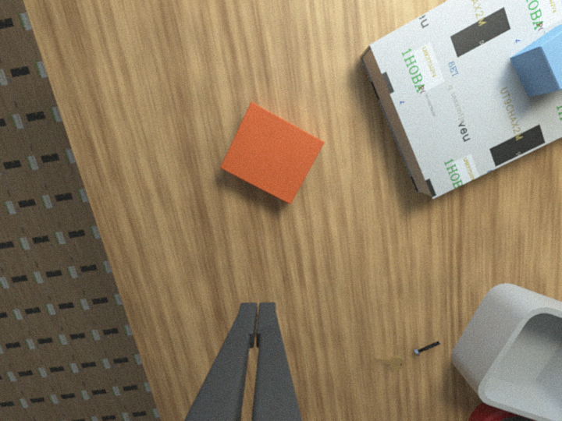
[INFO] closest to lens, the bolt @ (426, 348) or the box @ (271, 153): The box.
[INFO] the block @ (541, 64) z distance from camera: 22 cm.
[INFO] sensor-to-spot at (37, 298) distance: 128 cm.
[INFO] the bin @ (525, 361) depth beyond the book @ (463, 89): 10 cm.
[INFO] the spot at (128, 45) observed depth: 27 cm.
